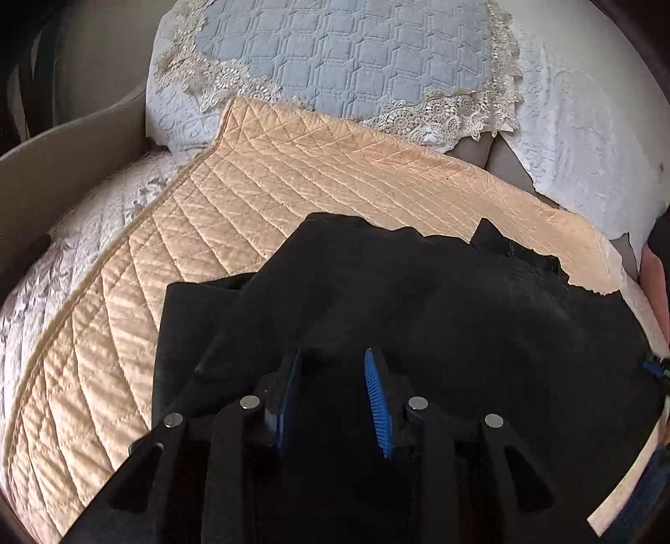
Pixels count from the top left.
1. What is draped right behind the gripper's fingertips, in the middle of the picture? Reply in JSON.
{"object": "black cloth"}
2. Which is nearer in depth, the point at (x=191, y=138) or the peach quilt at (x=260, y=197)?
the peach quilt at (x=260, y=197)
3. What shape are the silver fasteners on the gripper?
Round
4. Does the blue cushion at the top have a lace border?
Yes, it does
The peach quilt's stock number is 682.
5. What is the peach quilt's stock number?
The peach quilt's stock number is 682.
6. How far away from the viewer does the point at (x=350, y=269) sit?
15.6 cm
